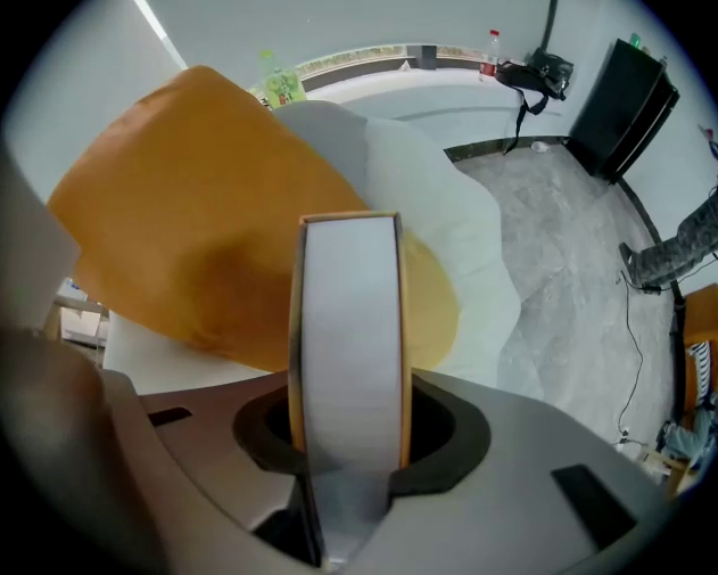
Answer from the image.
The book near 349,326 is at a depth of 6.8 cm.
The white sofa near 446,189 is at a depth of 31.8 cm.
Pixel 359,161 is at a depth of 33.9 cm.
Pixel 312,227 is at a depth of 7.7 cm.
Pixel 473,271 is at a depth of 31.6 cm.
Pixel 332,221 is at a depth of 7.7 cm.
